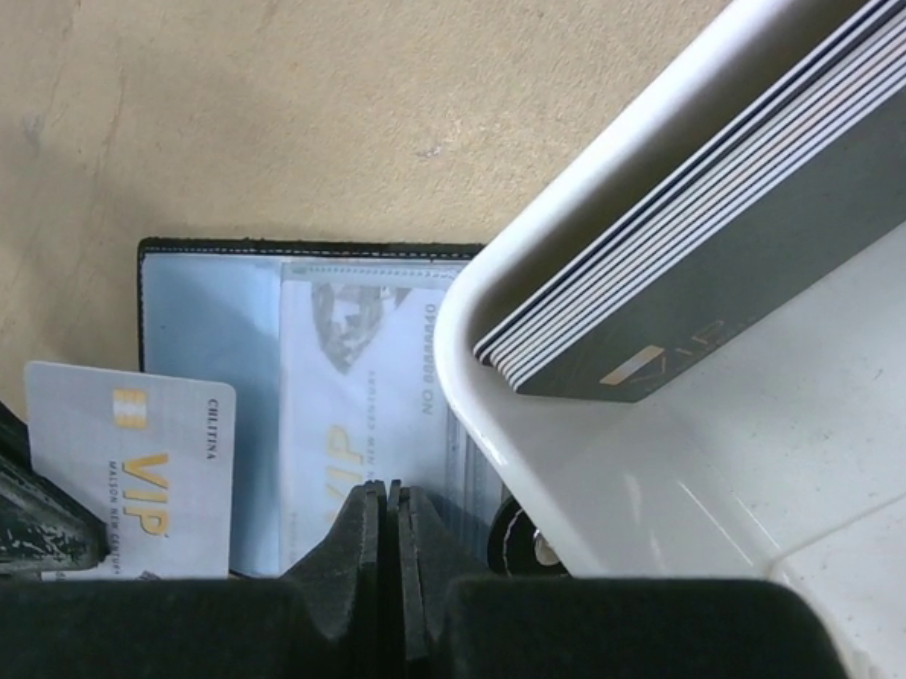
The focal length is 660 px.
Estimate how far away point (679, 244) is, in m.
0.08
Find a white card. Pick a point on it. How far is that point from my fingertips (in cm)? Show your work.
Where the fingertips would meet: pixel (389, 519), depth: about 14.6 cm
White card: pixel (130, 431), depth: about 17.6 cm
Ahead = object depth - fingertip depth = 17.6 - 14.6 = 3.0 cm
Right of the fingertips: about -7.0 cm
Down from the fingertips: about -1.6 cm
Straight-line distance = sqrt(ahead^2 + right^2 + down^2) = sqrt(3.0^2 + (-7.0)^2 + (-1.6)^2) = 7.8 cm
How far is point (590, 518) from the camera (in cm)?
9.7
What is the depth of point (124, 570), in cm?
19.0
